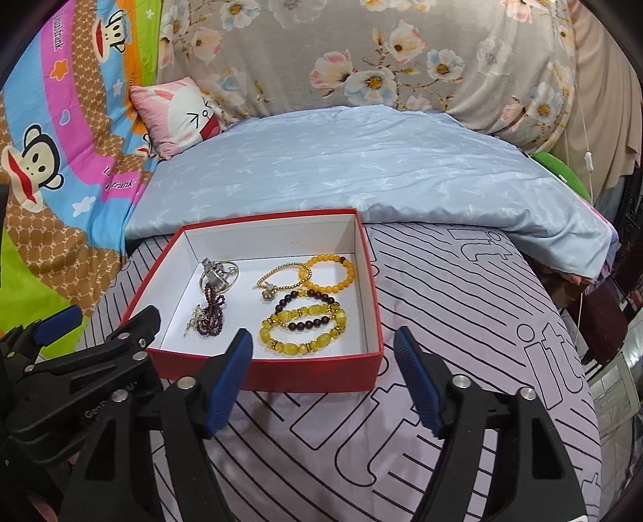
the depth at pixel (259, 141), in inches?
26.2
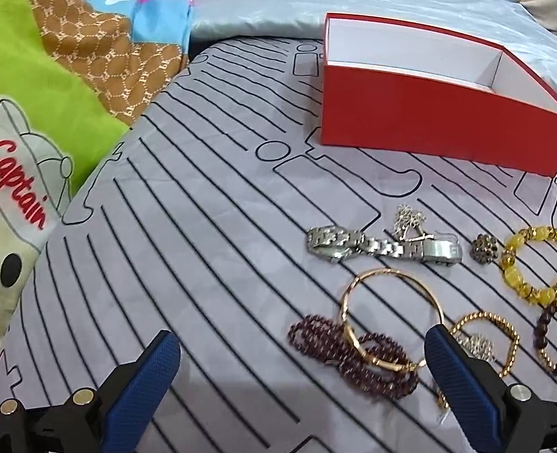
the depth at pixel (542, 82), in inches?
8.0
